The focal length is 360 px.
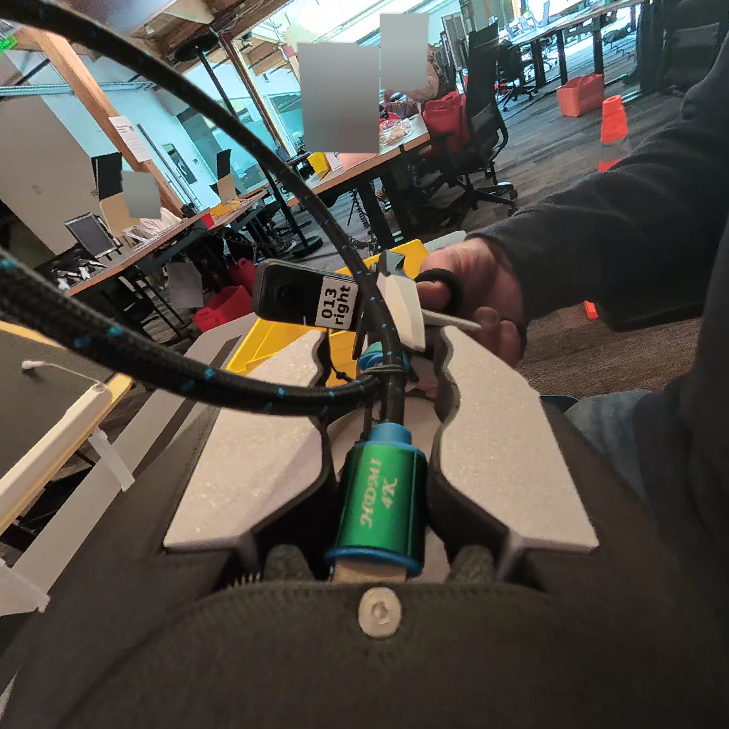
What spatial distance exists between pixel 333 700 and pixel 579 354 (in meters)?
1.496

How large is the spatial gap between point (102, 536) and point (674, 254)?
37.3 cm

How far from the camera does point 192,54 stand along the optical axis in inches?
194.66

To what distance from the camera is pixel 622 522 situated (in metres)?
0.062

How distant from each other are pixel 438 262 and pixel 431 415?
0.222m

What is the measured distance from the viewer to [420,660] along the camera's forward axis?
44 millimetres

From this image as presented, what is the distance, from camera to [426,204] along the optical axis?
286.4cm

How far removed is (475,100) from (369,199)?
1029 millimetres

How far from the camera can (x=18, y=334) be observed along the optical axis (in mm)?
474

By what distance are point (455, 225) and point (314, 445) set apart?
2.964m

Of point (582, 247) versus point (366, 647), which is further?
point (582, 247)

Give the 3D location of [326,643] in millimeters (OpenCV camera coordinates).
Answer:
(-5, 35, 47)

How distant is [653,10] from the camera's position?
9.054 feet

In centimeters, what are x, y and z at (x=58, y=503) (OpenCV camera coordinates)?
(-154.4, 70.4, 193.7)

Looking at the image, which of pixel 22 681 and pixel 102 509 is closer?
pixel 22 681

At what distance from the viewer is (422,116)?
2.244 m

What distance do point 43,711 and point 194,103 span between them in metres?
0.142

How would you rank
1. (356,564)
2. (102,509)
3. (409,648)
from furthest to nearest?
(102,509) > (356,564) > (409,648)

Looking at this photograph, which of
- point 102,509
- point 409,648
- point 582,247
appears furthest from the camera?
point 102,509

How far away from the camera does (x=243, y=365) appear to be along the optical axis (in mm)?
536

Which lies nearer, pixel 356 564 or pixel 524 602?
pixel 524 602

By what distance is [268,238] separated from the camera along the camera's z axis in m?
4.497

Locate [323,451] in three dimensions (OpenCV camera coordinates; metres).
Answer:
(-0.008, 0.019, 0.078)
